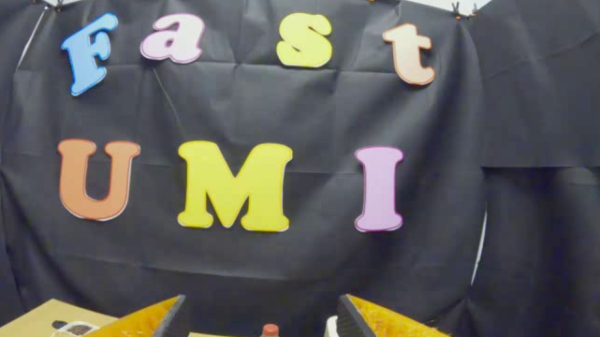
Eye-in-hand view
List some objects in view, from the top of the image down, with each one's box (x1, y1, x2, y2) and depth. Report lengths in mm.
- yellow letter: [277, 13, 331, 67]; 959 mm
- blue letter: [61, 13, 118, 96]; 942 mm
- purple letter: [140, 13, 205, 64]; 949 mm
- orange letter: [383, 23, 434, 85]; 955 mm
- orange letter: [57, 139, 140, 221]; 912 mm
- yellow letter: [177, 140, 293, 232]; 933 mm
- purple letter: [355, 146, 403, 232]; 926 mm

